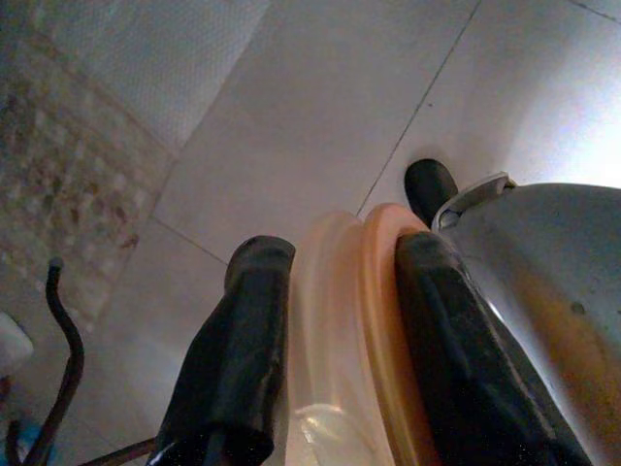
In camera coordinates, the spot at pixel [394, 385] has a depth of 6 cm.
The estimated distance from the spot at pixel [57, 227] to the spot at pixel [61, 69] is 31 cm.
Measured from the camera, the spot at pixel [390, 224] is 9 cm away.
How much farther the spot at pixel [57, 227] is than the spot at pixel [322, 427] from the camera: 74 cm.
Comparing the spot at pixel [389, 250] and the spot at pixel [61, 69], the smaller distance from the camera belongs to the spot at pixel [389, 250].
The spot at pixel [211, 109] has a depth from the camera of 65 cm.
The real-world distance between the spot at pixel [389, 250] and the spot at pixel [211, 109] is approximately 63 cm.
